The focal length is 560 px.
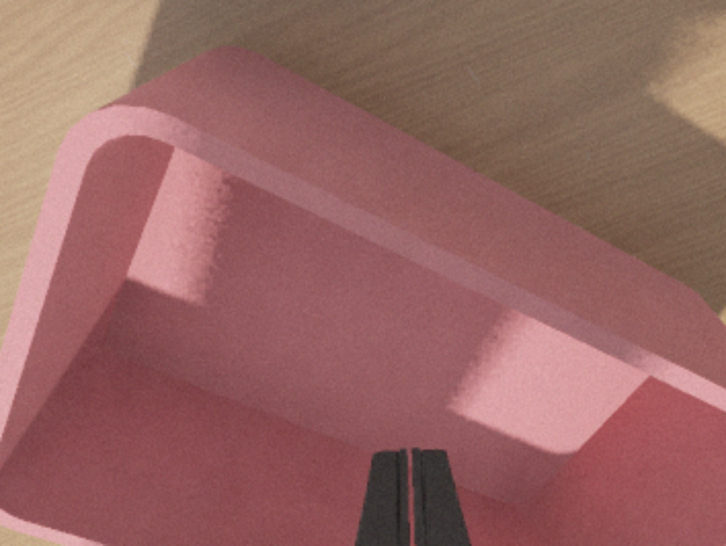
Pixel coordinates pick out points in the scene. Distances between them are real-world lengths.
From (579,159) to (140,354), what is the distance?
0.17m

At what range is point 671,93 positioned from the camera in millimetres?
164

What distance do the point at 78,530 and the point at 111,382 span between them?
0.06 m

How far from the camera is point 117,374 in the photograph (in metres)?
0.22

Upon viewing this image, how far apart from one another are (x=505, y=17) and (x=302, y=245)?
0.10m

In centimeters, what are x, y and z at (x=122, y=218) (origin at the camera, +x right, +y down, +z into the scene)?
(-6.5, -1.5, 15.9)

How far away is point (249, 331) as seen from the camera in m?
0.21

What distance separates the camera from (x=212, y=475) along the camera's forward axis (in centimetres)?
20.2

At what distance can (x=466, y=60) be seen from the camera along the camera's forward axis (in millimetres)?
163

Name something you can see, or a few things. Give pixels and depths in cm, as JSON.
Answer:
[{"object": "bin", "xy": [359, 360], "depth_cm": 21.9}]

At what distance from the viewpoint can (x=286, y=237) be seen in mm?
194

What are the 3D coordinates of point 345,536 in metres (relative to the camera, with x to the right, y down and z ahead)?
(-0.006, 0.093, 0.206)

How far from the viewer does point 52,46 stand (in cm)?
17.0

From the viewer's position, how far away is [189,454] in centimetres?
20.4
